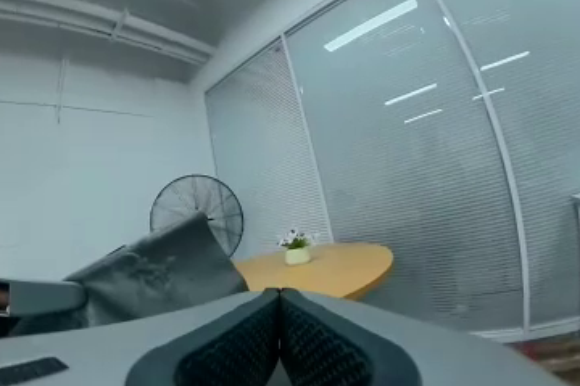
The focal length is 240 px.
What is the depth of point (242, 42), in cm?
211.7
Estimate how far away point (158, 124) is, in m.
2.191
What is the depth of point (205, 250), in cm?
26.6
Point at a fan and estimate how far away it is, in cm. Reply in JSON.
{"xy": [187, 195], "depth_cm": 194.7}
